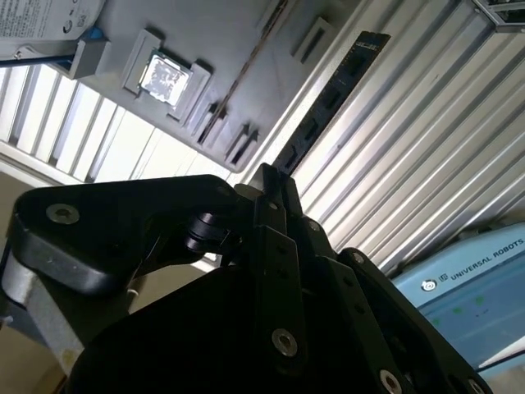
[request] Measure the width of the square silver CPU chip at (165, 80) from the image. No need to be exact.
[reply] Something like 0.04 m.
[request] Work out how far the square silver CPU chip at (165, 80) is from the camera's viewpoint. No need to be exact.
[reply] The camera is 0.28 m from the square silver CPU chip at (165, 80).
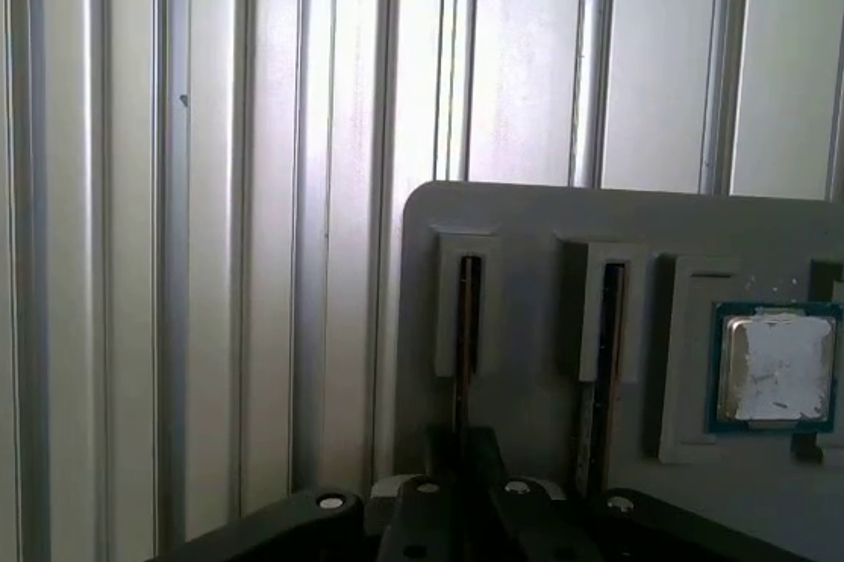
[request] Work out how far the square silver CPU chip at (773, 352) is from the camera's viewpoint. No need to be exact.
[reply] The camera is 0.16 m from the square silver CPU chip at (773, 352).
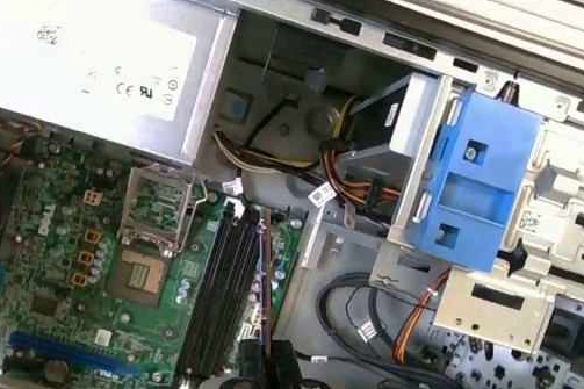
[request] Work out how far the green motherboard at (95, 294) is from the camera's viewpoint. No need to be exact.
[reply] The camera is 0.38 m from the green motherboard at (95, 294).
